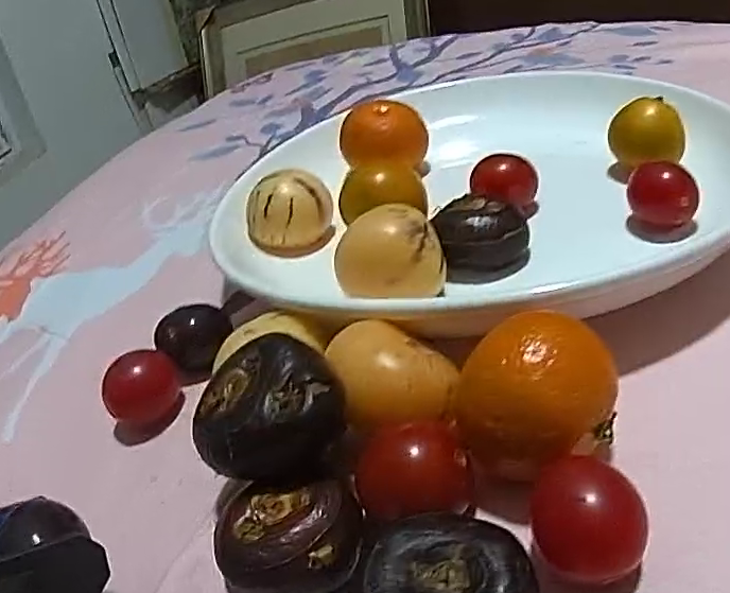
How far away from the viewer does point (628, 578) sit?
About 13.8 cm
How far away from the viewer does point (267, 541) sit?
About 15.6 cm
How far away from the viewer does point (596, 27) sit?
About 62.7 cm
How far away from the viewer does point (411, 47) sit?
About 71.2 cm
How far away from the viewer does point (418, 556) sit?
About 13.7 cm
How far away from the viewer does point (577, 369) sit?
About 15.3 cm
